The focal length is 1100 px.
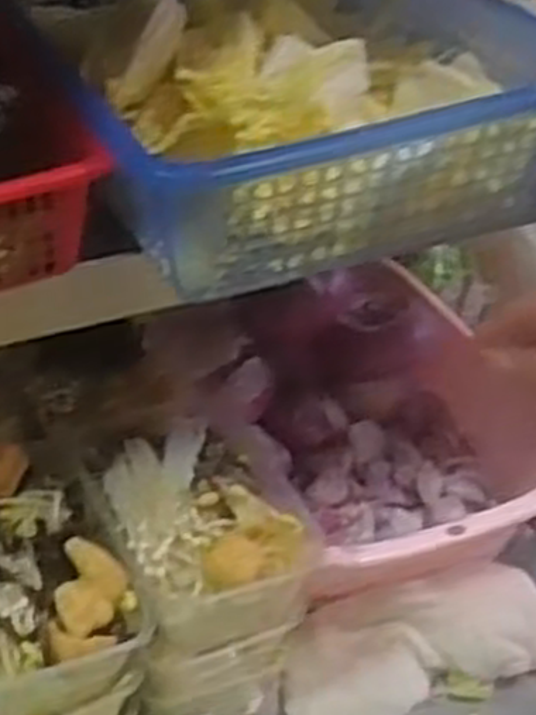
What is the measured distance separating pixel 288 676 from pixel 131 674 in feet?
0.514

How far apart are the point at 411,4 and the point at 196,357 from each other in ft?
1.086

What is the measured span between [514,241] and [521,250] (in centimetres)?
1.8

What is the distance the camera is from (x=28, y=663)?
58.8 cm

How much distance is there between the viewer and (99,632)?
0.610 metres

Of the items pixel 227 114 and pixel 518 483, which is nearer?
pixel 227 114

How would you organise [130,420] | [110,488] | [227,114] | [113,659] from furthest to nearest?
[130,420] > [110,488] > [113,659] > [227,114]

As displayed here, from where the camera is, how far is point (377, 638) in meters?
0.762

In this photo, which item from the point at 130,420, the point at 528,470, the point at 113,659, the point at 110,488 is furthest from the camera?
the point at 528,470

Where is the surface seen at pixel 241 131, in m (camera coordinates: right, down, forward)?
(-0.013, -0.110, 0.544)

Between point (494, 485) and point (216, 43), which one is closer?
point (216, 43)

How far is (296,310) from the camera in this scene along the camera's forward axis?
0.931 meters

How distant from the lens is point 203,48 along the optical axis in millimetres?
579

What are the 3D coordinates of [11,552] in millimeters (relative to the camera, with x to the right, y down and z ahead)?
(-152, 116, 636)

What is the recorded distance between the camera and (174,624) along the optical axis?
64.1 cm

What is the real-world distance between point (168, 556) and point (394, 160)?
0.265 meters

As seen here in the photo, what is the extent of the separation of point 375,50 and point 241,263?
0.229m

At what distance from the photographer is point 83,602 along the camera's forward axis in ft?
1.996

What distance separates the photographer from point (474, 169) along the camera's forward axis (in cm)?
57.9

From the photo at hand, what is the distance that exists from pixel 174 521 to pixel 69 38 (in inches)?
11.05

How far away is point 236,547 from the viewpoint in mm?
647

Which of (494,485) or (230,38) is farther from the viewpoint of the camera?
(494,485)

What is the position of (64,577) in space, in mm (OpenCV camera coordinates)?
(-120, 129, 632)
